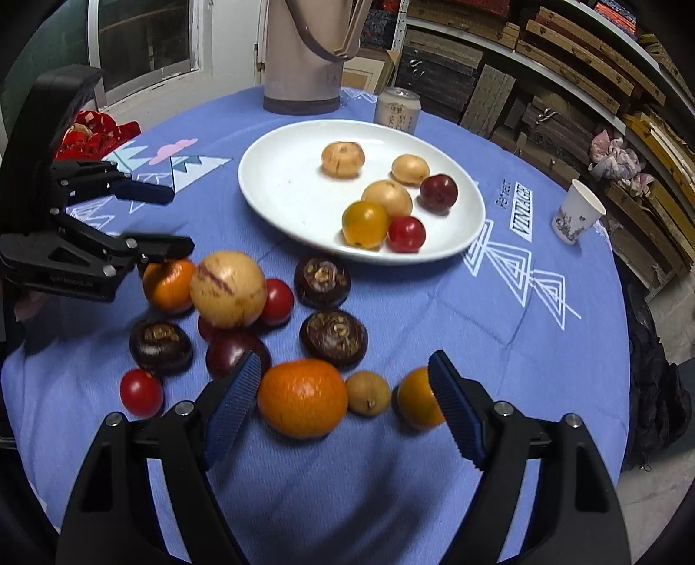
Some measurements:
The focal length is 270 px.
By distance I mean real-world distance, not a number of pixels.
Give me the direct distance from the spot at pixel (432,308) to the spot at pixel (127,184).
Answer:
267 mm
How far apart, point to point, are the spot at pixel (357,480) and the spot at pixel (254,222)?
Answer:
224 mm
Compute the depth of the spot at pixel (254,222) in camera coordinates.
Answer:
234 mm
